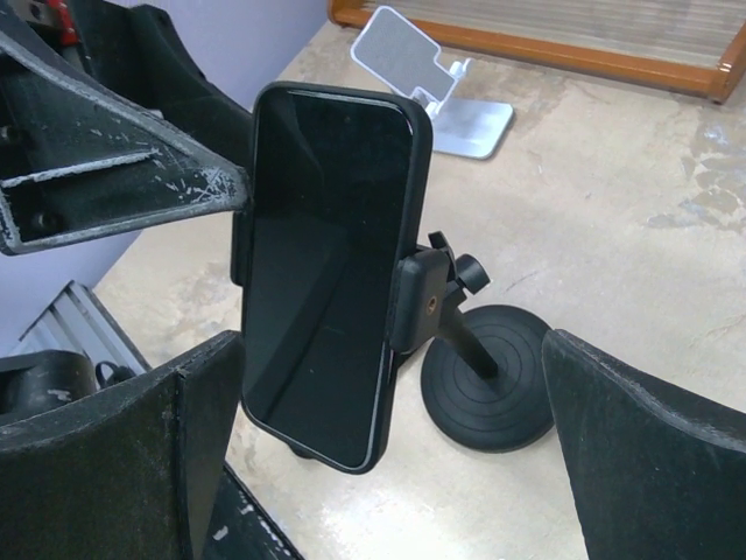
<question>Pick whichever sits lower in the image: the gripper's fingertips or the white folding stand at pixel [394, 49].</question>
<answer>The gripper's fingertips.</answer>
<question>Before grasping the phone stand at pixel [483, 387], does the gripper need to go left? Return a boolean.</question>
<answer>False</answer>
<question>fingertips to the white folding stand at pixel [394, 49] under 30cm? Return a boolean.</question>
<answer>False</answer>
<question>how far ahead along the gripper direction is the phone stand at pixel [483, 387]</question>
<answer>9cm.</answer>
